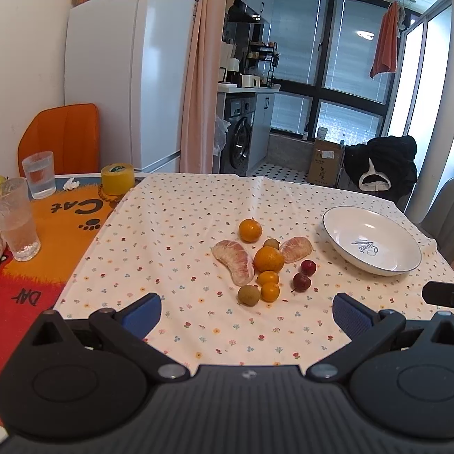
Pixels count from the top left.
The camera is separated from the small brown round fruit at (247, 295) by 31.7 cm.
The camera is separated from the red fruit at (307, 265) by 37.6 cm.
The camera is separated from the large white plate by 47.8 cm.
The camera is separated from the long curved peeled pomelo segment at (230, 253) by 38.5 cm.
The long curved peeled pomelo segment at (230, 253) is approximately 3.5 cm in width.
